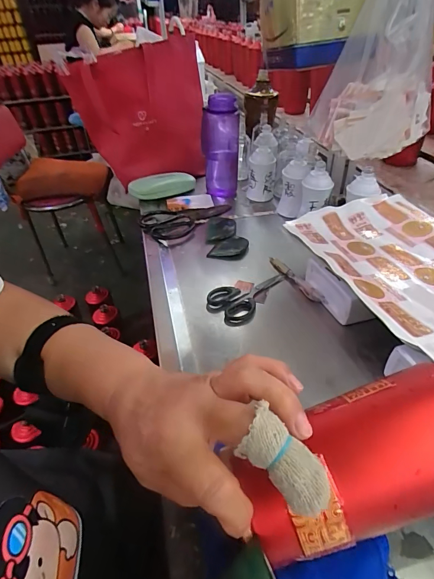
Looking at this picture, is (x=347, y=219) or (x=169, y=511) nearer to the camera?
(x=169, y=511)

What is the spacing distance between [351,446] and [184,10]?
6.377 ft

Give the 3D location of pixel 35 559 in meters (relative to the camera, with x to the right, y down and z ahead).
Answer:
(-0.115, 0.171, 0.224)

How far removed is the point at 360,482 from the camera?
0.222m

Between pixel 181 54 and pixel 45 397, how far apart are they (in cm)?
75.9

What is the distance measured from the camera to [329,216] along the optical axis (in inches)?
22.79

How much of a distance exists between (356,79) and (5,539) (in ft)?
2.152

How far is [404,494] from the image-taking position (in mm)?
217

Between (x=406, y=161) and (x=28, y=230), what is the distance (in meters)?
1.929

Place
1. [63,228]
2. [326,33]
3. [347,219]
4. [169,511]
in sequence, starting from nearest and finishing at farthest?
[169,511], [326,33], [347,219], [63,228]

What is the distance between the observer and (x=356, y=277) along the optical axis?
1.508 ft

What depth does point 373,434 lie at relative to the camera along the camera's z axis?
0.226 metres

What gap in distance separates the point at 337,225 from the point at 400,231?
0.309 feet

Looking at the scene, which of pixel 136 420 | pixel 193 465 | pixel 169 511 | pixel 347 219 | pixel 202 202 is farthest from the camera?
pixel 202 202

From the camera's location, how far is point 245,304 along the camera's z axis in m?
0.500

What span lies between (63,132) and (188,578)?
280.0cm

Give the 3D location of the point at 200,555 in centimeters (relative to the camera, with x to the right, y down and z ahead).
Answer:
(-1.2, 19.5, 26.1)

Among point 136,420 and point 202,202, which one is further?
point 202,202

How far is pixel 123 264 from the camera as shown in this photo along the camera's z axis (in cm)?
181.5

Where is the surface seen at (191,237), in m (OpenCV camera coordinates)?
(-0.047, -0.097, 0.663)

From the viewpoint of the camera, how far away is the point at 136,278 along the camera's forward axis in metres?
1.775

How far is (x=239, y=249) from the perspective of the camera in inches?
23.82
